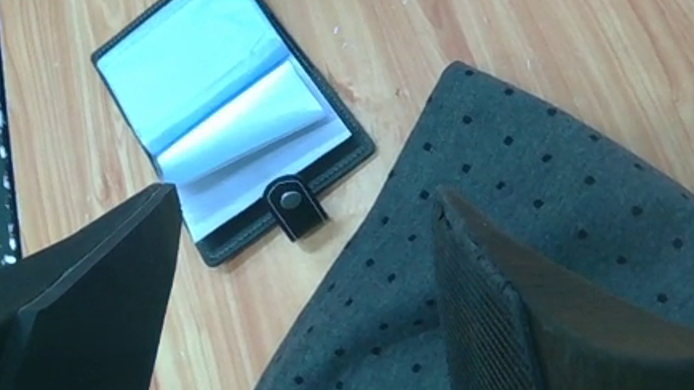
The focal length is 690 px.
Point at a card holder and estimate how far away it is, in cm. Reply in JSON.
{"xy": [243, 125], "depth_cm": 36.1}
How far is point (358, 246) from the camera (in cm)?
33.1
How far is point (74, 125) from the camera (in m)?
0.408
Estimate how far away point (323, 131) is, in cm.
34.5
